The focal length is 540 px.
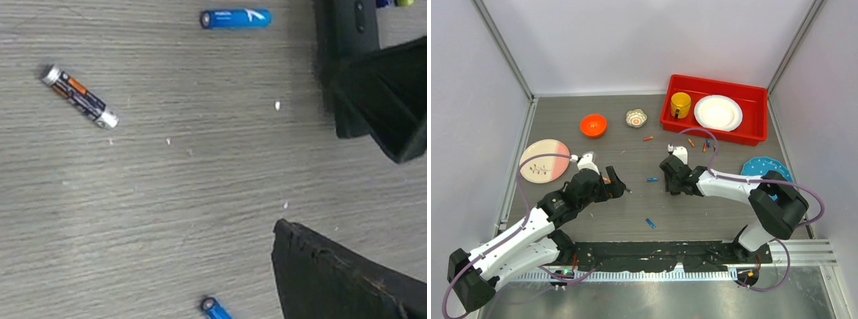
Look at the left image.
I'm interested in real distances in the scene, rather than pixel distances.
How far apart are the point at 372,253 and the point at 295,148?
10.6cm

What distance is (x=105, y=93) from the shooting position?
269 mm

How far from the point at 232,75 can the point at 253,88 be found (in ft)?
0.056

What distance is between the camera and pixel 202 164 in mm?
307

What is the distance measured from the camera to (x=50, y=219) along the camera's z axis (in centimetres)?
25.5

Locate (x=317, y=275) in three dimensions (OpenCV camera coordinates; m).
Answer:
(0.022, 0.025, 0.120)

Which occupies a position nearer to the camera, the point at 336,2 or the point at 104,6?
the point at 104,6

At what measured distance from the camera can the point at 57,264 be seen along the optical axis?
25.8cm

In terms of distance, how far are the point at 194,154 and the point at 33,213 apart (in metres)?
0.097

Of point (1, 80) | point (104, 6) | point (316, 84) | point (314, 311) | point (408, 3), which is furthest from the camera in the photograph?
point (408, 3)

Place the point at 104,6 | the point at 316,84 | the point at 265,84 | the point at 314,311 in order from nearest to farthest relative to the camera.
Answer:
the point at 314,311 < the point at 104,6 < the point at 265,84 < the point at 316,84

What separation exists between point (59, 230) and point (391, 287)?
19.1 cm

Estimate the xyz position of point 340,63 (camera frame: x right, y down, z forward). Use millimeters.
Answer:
(72, -55, 327)

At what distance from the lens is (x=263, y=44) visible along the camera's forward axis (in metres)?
0.329

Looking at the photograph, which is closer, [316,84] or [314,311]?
[314,311]

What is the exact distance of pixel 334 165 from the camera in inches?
14.55

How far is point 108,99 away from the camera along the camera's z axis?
270mm

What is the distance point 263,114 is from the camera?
0.332m

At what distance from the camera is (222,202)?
317mm

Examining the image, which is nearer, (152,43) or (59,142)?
(59,142)

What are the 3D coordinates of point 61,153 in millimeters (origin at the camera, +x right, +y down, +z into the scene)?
(-74, -3, 257)

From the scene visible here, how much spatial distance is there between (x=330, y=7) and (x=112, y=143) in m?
0.159

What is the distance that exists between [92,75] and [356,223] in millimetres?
214
